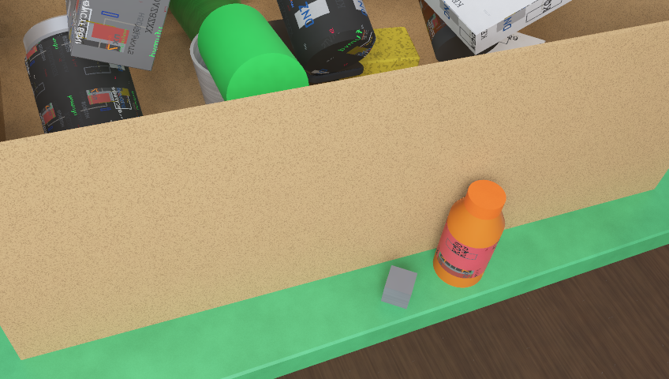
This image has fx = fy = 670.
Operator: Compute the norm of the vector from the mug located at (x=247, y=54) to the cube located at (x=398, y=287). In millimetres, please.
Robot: approximately 222 mm
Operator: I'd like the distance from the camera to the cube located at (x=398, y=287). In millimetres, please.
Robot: approximately 553 mm
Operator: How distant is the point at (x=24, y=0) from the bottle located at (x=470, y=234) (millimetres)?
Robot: approximately 530 mm
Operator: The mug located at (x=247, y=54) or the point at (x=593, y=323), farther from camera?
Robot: the point at (x=593, y=323)
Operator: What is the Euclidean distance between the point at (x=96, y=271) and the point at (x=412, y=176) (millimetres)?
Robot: approximately 236 mm
